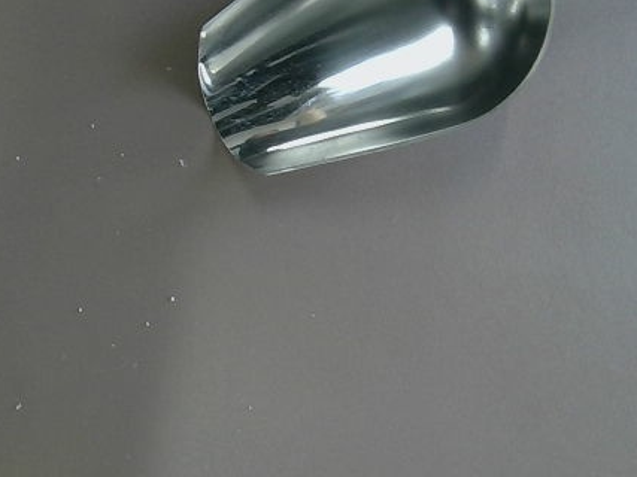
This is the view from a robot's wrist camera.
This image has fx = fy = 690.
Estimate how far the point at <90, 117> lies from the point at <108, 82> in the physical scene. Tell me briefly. That's roughly 1.8cm.
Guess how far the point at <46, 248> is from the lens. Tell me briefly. 31.1cm, roughly.
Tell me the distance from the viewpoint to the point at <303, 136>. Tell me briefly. 29.8cm.
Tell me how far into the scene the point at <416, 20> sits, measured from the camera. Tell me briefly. Depth: 28.7cm.
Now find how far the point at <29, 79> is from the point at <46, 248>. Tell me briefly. Straight line: 7.8cm.
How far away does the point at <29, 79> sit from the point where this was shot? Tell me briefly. 30.6cm from the camera.
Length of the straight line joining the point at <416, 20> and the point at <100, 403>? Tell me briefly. They're about 22.2cm apart.
